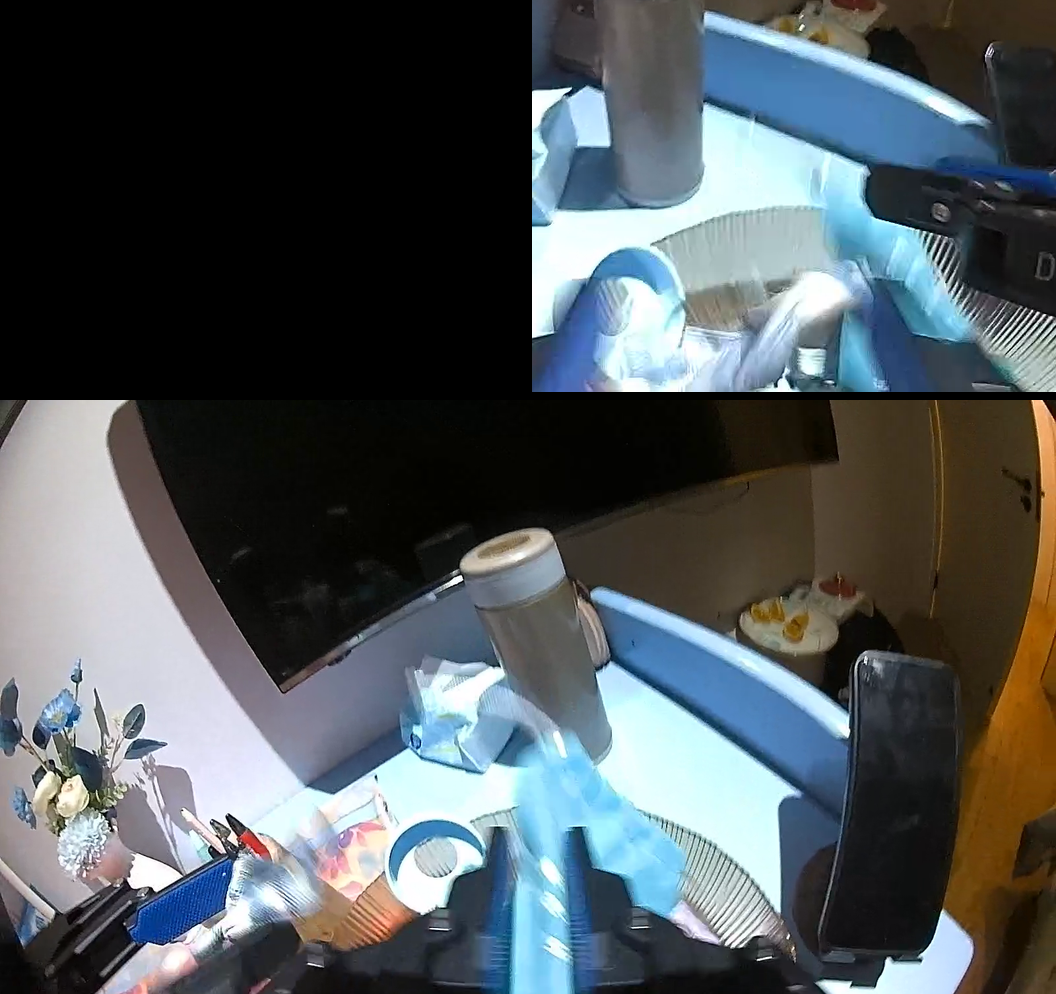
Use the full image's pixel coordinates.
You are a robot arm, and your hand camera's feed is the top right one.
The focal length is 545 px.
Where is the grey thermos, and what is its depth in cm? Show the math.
Position in the image: (648, 60)
Edge pixels: (599, 60), (702, 60)
Size in pixels = 702 - 599 = 103 px
Real size ≈ 6.6 cm
Depth = focal length · real size / size in pixels = 545 · 6.6 / 103 = 34.9 cm
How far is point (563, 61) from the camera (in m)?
0.53
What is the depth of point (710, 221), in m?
0.30
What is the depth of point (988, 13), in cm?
206.5
